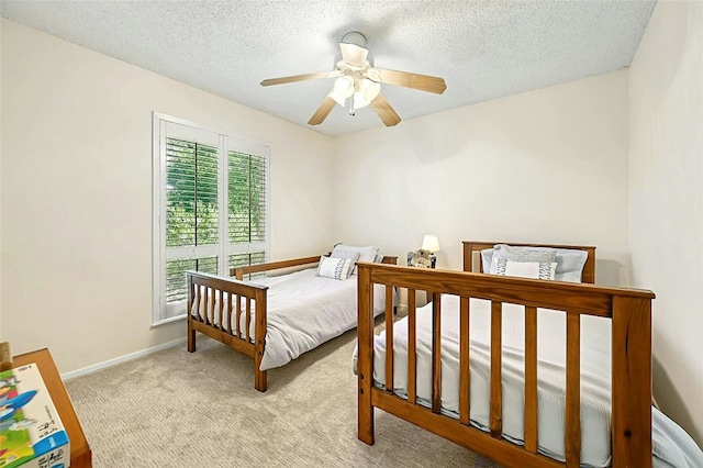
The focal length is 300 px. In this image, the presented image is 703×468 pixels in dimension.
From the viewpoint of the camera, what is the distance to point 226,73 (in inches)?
105

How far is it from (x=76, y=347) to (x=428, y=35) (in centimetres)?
354

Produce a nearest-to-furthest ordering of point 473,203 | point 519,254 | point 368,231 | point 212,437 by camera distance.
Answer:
point 212,437 → point 519,254 → point 473,203 → point 368,231

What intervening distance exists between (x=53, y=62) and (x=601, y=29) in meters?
3.94

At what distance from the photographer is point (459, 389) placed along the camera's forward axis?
1.29 meters

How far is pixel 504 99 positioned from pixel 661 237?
6.70 ft

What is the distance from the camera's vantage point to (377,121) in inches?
154

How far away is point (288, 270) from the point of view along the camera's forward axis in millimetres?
3980

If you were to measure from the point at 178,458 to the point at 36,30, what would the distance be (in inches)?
117

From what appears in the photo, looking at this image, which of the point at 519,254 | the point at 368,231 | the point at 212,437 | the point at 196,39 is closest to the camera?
the point at 212,437

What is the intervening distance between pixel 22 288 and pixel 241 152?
2126mm

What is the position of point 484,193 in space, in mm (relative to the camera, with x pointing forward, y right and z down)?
(3352, 1508, -453)

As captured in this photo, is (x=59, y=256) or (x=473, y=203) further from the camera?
(x=473, y=203)

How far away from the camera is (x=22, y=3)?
1856 mm

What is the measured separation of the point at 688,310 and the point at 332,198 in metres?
3.86

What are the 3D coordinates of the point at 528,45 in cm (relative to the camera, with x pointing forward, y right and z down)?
(226, 135, -144)

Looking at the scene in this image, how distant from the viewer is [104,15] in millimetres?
1962

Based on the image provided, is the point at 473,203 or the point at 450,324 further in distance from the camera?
the point at 473,203

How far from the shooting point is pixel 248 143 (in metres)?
3.46

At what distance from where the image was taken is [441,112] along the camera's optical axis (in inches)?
143

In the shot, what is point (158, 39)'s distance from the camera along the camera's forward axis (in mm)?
2195

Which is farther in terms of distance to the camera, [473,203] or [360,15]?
[473,203]

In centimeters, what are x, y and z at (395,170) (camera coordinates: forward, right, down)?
(400, 60, -85)
